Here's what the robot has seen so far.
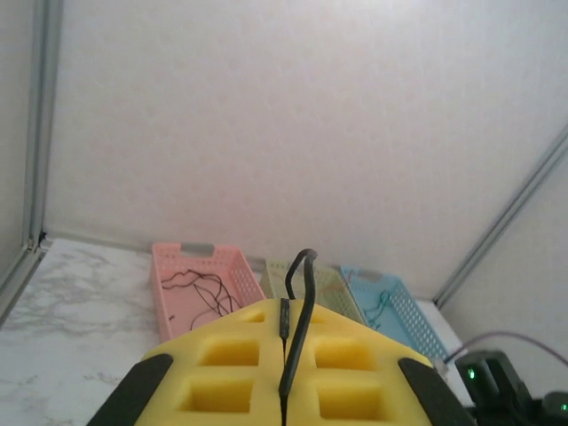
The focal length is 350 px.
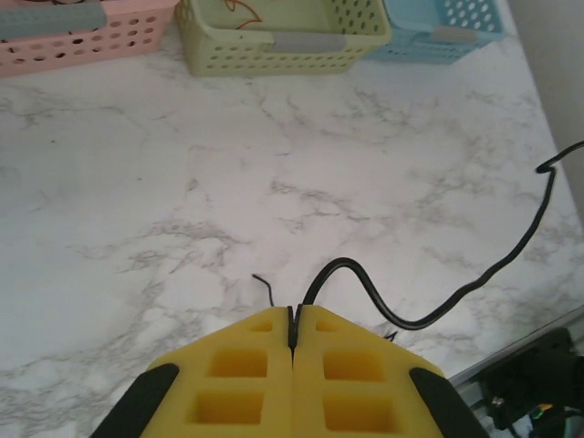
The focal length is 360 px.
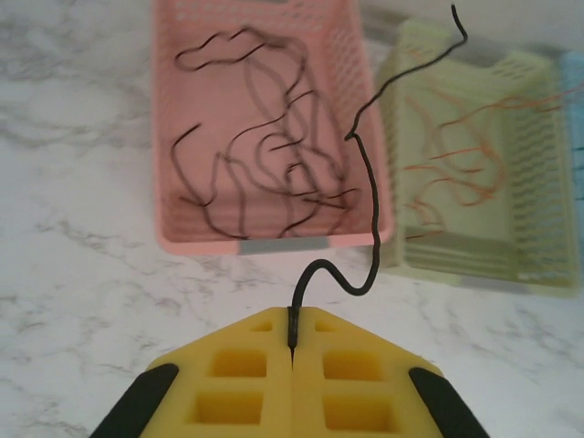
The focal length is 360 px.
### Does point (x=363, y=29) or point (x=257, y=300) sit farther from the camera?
Between point (x=363, y=29) and point (x=257, y=300), the greater distance from the camera belongs to point (x=363, y=29).

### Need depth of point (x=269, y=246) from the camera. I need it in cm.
The camera's distance to point (x=269, y=246) comes out to 30.1 cm.

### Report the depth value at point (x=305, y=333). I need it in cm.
Point (x=305, y=333) has a depth from the camera of 7.6 cm.

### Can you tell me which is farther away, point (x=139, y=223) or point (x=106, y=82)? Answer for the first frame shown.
Ranking point (x=139, y=223) and point (x=106, y=82) by depth, the farther comes out as point (x=139, y=223).

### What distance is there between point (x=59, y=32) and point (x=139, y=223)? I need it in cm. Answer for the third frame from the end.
From point (x=59, y=32) to point (x=139, y=223) it is 41.3 cm.

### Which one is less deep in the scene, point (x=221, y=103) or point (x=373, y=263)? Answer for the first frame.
Weighing point (x=221, y=103) against point (x=373, y=263) for camera distance, the nearer is point (x=221, y=103).

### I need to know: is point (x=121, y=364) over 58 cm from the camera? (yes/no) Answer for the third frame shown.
No.

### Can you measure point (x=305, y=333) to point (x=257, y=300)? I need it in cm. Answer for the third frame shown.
Measured point to point, point (x=305, y=333) and point (x=257, y=300) are 30.0 cm apart.

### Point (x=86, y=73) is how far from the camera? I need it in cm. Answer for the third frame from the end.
In camera coordinates, point (x=86, y=73) has a depth of 64.0 cm.

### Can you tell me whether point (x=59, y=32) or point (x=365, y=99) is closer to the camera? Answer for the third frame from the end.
Of point (x=59, y=32) and point (x=365, y=99), the lower depth value goes to point (x=59, y=32).

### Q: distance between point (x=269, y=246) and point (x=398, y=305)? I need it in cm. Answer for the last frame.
The estimated distance from point (x=398, y=305) to point (x=269, y=246) is 18.9 cm.

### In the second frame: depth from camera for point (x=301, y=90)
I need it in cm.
The z-distance from the camera to point (x=301, y=90) is 41.5 cm.

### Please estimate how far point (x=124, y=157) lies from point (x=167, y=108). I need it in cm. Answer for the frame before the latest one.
The distance separating point (x=124, y=157) and point (x=167, y=108) is roughly 6.5 cm.

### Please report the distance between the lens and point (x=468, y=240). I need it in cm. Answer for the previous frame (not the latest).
The camera is separated from point (x=468, y=240) by 48.3 cm.

